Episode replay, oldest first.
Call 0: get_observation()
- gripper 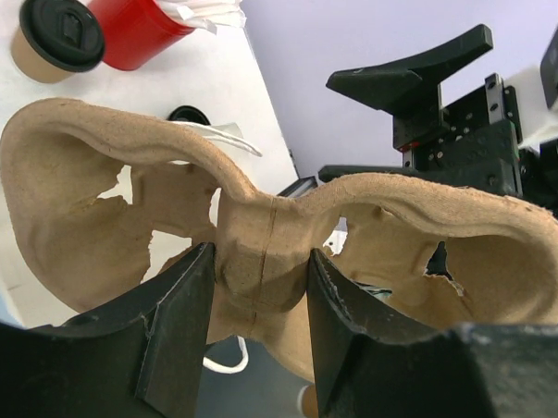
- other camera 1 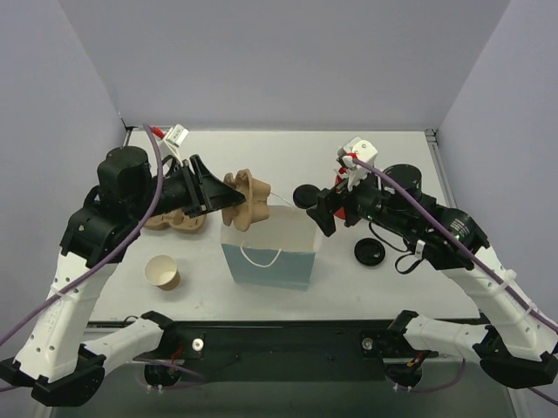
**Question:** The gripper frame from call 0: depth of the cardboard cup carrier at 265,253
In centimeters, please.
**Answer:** Roughly 13.5 centimetres.

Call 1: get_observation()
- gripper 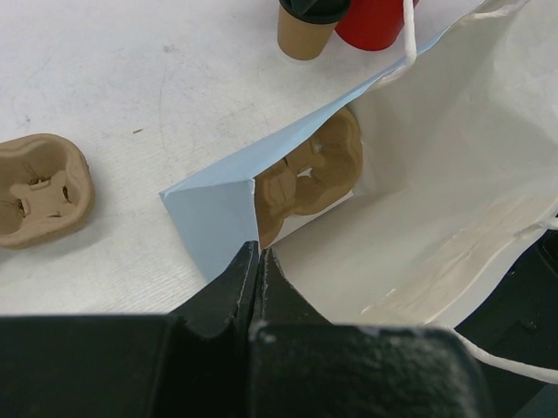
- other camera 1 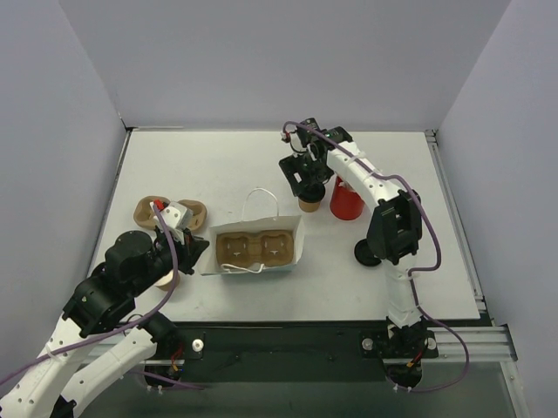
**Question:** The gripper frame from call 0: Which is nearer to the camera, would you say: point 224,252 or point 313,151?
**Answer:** point 224,252

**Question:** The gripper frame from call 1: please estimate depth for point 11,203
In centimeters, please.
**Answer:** It's about 35.9 centimetres away.

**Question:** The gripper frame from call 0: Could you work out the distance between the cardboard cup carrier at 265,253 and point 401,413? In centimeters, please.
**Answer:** I get 9.5 centimetres.

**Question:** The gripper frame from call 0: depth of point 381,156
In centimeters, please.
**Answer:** Approximately 82.9 centimetres.

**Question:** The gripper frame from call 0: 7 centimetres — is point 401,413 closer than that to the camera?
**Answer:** yes

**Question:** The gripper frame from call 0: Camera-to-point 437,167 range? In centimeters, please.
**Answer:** The depth is 29.0 centimetres.

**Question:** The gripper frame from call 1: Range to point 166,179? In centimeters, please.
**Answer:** It's 42.2 centimetres away.

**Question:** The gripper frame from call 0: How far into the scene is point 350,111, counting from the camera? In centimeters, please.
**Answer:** It's 82.4 centimetres away.

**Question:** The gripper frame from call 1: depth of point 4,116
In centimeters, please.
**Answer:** 41.3 centimetres, roughly.

